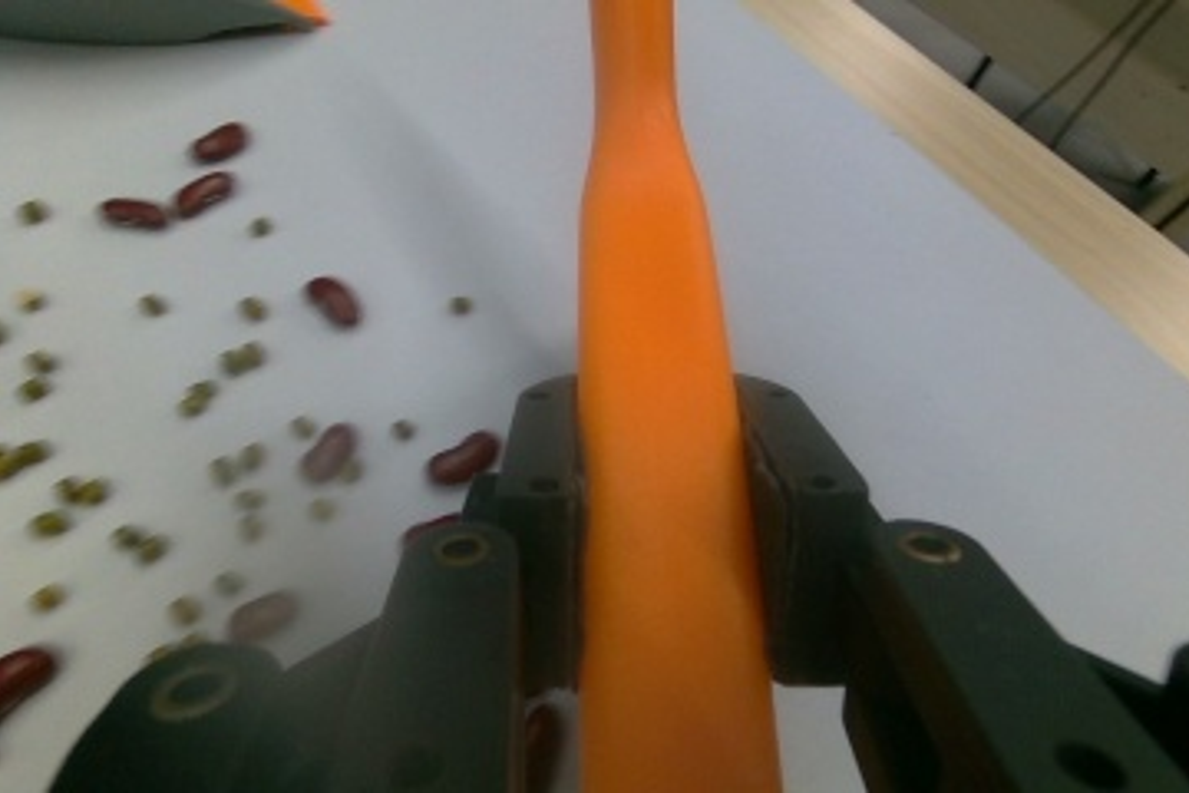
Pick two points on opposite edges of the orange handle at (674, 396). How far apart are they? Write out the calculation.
Real size: about 2.0 cm
Opposite edges: (579, 397), (734, 396)
Apparent size = sqrt((734 - 579)^2 + (397 - 396)^2) = 155 px
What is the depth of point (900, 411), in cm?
19.1
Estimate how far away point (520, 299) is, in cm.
18.7
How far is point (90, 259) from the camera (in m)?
0.169
